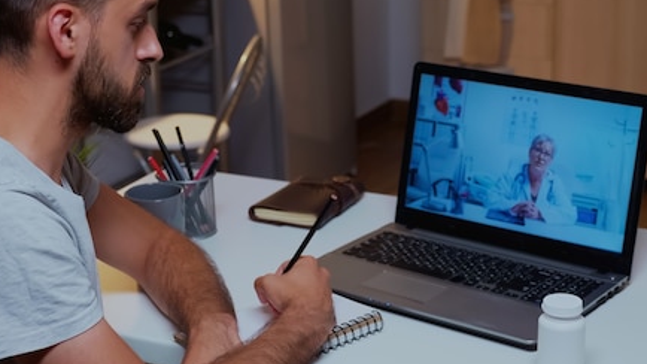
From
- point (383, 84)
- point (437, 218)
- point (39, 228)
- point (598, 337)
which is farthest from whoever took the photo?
point (383, 84)

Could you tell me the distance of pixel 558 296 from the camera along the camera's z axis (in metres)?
1.54

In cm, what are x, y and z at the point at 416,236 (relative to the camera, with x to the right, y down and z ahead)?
(14, 8, 199)

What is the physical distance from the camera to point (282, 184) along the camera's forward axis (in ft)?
7.47

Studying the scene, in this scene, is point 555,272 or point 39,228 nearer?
point 39,228

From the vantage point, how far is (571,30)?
4.33m

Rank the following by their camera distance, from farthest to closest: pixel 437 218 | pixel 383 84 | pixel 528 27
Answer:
1. pixel 383 84
2. pixel 528 27
3. pixel 437 218

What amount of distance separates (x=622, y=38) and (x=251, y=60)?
1385 mm

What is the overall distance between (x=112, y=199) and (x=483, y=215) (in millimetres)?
533

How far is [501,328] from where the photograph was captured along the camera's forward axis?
164cm

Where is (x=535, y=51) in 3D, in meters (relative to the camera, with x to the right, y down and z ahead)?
(0.71, -0.43, 4.42)

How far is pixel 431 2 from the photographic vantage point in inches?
178

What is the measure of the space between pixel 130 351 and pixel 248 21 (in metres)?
2.80

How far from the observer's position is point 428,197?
1.99m

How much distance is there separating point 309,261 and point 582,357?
41 centimetres

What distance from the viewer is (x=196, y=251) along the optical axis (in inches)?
73.3

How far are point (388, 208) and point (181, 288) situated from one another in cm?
50

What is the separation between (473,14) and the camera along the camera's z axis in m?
4.38

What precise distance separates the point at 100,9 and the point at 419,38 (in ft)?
12.8

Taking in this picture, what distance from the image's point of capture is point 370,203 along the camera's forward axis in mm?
2172

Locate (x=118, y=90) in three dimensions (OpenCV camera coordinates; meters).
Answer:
(-0.23, -0.10, 1.50)

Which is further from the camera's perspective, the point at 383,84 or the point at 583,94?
the point at 383,84

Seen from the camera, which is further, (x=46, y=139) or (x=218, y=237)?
(x=218, y=237)
